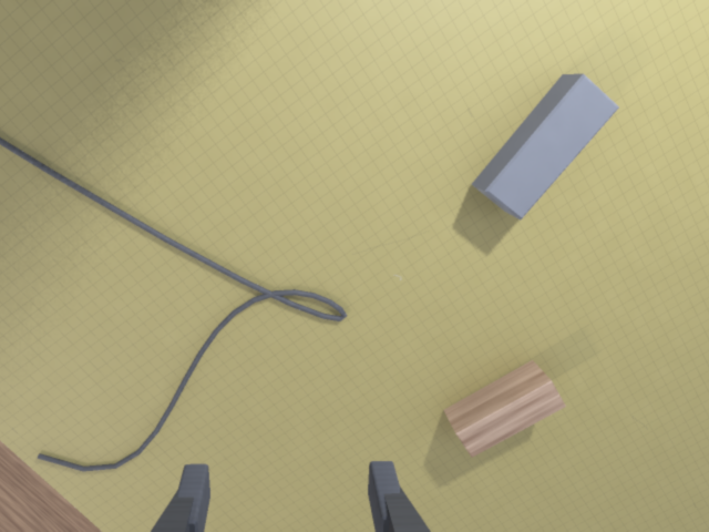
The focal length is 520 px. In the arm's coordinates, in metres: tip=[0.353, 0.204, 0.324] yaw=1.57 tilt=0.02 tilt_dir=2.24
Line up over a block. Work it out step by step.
Block: at (545, 144)
Spot straight below the gripper: (281, 225)
Error right in the image ≈ 0.154 m
Error up in the image ≈ 0.054 m
Image right, in the arm's axes = (cos(yaw), sin(yaw)) = (cos(1.57), sin(1.57)) = (0.001, 1.000)
Image up, in the arm's axes = (-sin(yaw), cos(yaw)) = (-1.000, 0.001)
Move = error right · image right + error up · image up = 0.154 · (0.001, 1.000) + 0.054 · (-1.000, 0.001) = (-0.054, 0.154) m
Goal = tip + move = (0.353, 0.204) + (-0.054, 0.154) = (0.299, 0.358) m
Length of the move = √((-0.054)² + 0.154²) = 0.163 m
Lined up before the move (within 0.02 m)? 0.163 ≥ 0.02, so no
